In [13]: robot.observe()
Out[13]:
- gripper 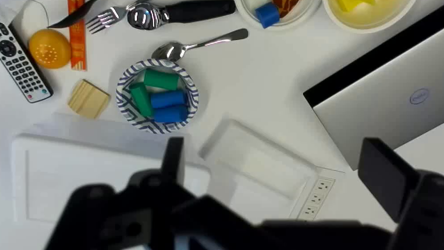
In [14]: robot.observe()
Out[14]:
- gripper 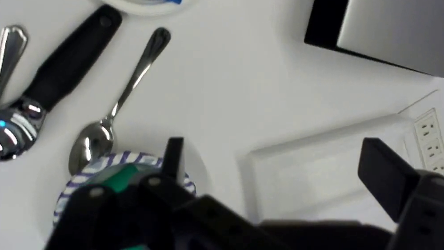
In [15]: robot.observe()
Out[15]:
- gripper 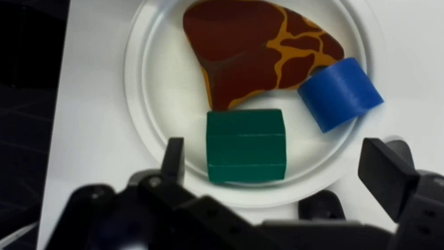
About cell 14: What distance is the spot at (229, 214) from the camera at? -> 0.092 m
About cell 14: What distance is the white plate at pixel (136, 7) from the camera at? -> 0.310 m
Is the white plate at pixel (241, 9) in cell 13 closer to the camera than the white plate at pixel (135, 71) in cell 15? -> Nope
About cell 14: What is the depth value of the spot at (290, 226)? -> 0.098 m
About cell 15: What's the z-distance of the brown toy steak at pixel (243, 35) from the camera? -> 0.185 m
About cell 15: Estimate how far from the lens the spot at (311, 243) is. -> 0.091 m
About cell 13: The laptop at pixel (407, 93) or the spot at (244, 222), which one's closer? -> The spot at (244, 222)
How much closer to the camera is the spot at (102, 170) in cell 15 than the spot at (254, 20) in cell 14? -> 0.158 m
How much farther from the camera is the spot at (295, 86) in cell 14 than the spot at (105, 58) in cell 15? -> 0.202 m
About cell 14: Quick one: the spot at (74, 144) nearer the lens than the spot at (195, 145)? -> Yep
